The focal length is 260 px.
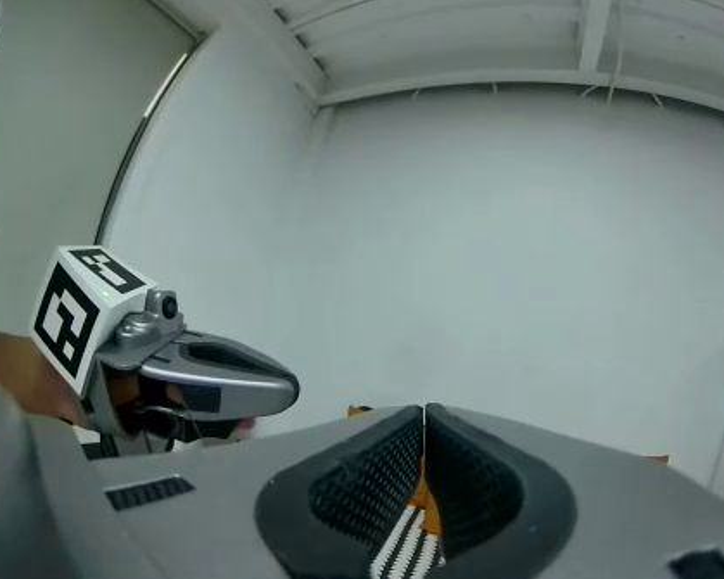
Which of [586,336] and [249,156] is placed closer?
[586,336]

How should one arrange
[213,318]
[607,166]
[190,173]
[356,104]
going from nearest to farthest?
[607,166], [190,173], [213,318], [356,104]

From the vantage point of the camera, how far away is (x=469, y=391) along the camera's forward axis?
1.270 meters

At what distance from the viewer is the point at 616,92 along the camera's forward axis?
3.209 feet

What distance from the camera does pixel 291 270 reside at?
2023mm

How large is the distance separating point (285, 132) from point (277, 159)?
252 millimetres

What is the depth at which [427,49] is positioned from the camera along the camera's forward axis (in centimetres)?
140.1

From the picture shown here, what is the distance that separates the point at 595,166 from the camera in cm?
105.6

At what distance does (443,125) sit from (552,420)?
1.994 metres

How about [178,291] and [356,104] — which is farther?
[356,104]

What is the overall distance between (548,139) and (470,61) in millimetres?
783

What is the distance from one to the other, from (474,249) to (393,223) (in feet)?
1.833

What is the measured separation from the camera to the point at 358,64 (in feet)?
5.634

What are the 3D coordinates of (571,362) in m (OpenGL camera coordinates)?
(1.030, -0.389, -1.030)

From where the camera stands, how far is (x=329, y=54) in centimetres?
167.4

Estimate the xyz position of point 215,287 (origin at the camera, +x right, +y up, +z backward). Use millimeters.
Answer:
(-984, 4, -1700)

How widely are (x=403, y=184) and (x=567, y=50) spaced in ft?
4.870

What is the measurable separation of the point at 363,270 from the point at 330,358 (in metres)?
0.617

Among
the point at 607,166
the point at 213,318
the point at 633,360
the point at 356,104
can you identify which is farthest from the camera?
the point at 356,104

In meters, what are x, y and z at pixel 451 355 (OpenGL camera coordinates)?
(0.480, -0.366, -1.346)

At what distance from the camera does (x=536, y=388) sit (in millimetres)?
1099

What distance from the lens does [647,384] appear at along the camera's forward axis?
0.799m

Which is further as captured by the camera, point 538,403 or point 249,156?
point 249,156
